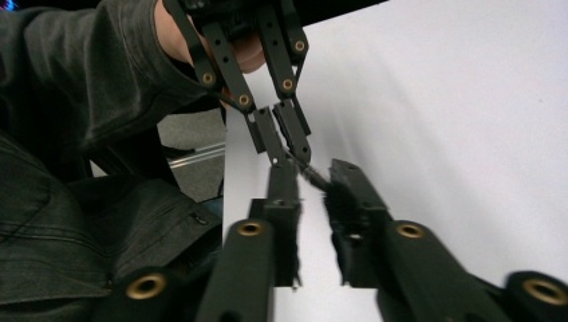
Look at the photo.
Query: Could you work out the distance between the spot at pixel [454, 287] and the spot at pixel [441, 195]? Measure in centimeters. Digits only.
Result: 19.0
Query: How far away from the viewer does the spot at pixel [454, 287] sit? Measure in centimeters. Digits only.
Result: 5.5
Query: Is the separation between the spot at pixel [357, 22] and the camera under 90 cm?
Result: yes
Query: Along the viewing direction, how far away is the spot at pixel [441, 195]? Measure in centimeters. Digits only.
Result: 22.3
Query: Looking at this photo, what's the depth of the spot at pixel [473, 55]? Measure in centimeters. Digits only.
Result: 32.0
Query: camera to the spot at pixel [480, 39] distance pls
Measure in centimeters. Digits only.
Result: 33.3
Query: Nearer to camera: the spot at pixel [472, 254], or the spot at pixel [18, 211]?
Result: spot at pixel [472, 254]
